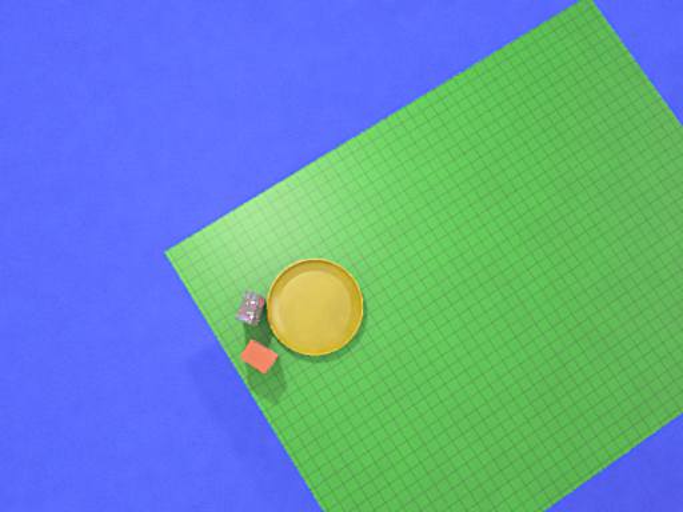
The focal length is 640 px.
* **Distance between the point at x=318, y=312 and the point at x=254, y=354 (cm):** 14.7
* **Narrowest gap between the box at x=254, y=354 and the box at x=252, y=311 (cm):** 2.4
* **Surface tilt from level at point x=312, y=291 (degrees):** 0
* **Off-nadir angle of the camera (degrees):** 8
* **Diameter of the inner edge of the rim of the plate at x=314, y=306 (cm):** 16.3
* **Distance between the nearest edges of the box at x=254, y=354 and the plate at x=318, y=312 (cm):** 2.1
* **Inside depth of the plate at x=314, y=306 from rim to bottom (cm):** 2.0
